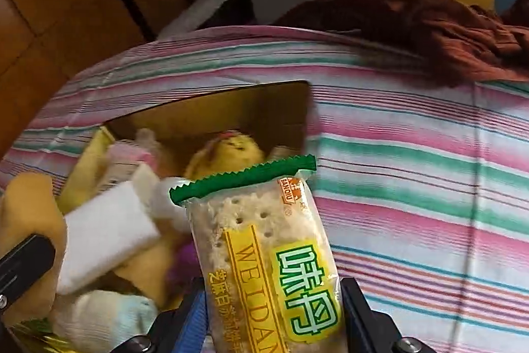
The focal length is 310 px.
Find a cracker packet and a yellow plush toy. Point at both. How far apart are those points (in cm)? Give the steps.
Cracker packet: at (259, 235), depth: about 11.3 cm
Yellow plush toy: at (230, 152), depth: about 24.0 cm
Offset across the image: about 5.7 cm
Depth offset = 24.0 - 11.3 = 12.7 cm
Straight-line distance = sqrt(offset across the image^2 + depth offset^2) = sqrt(5.7^2 + 12.7^2) = 13.9 cm
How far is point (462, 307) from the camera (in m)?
0.17
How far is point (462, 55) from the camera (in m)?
0.25
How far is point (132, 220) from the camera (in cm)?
22.0
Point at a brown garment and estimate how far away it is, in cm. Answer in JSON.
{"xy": [484, 49], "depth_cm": 24.9}
